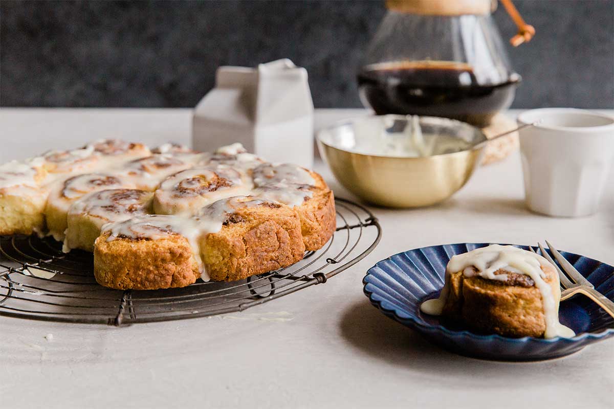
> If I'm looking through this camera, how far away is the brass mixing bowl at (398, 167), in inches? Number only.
32.3
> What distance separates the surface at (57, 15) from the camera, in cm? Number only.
129.3
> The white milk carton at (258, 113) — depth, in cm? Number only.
90.7
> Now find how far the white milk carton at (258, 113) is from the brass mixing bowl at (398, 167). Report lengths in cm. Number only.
15.1
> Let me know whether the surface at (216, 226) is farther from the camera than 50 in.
no
